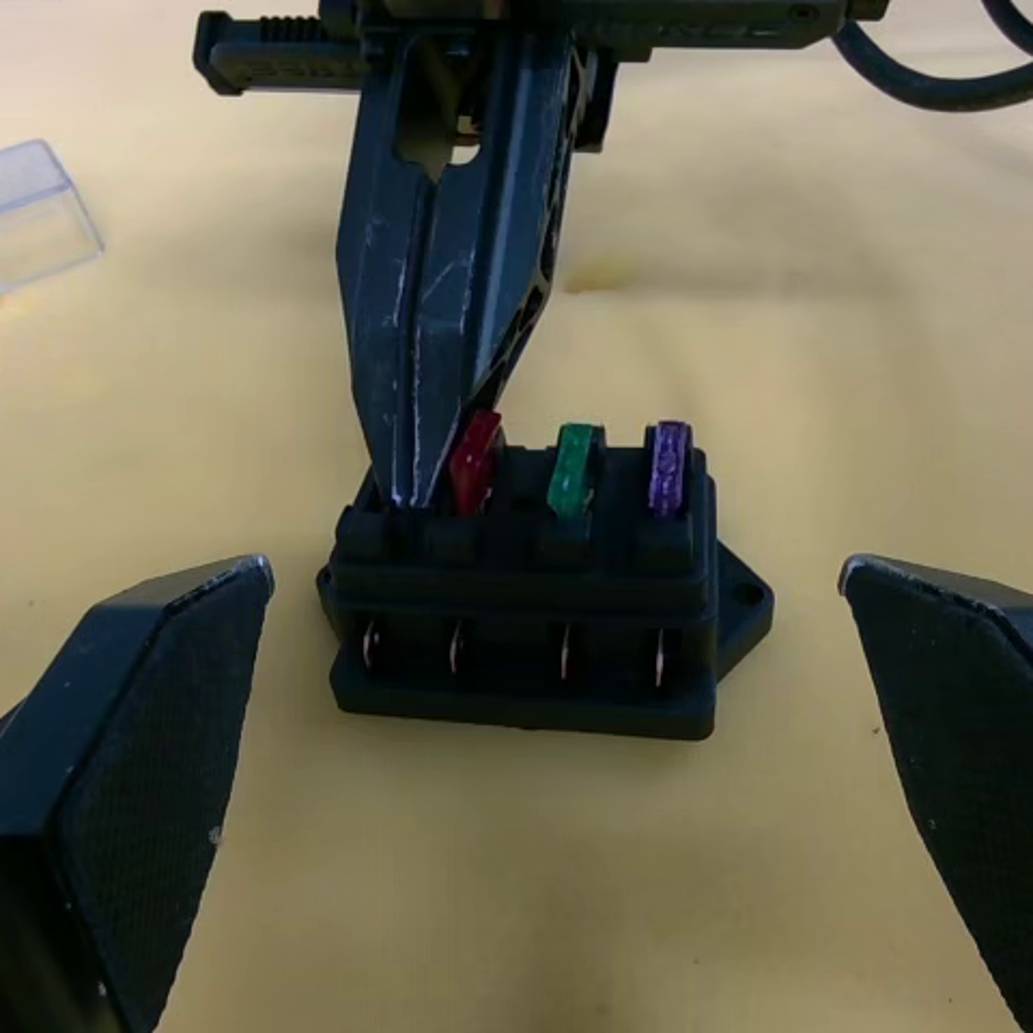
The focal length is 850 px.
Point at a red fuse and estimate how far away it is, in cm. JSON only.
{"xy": [476, 457], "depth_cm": 12.9}
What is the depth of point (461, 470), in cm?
12.9
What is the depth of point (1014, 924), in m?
0.070
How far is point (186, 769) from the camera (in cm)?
7.6
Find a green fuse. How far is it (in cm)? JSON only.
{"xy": [575, 465], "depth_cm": 12.9}
